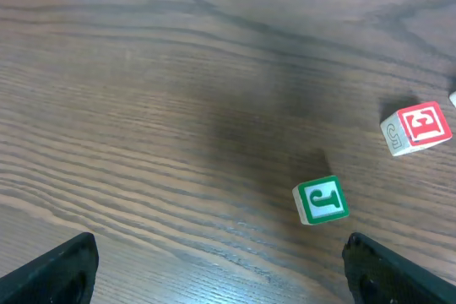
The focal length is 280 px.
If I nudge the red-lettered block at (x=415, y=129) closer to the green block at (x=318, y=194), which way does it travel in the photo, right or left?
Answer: Left.
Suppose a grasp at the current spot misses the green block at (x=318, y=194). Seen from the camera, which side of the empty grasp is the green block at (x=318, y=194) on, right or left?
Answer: Right.
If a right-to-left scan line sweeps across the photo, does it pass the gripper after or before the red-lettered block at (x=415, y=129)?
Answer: After.
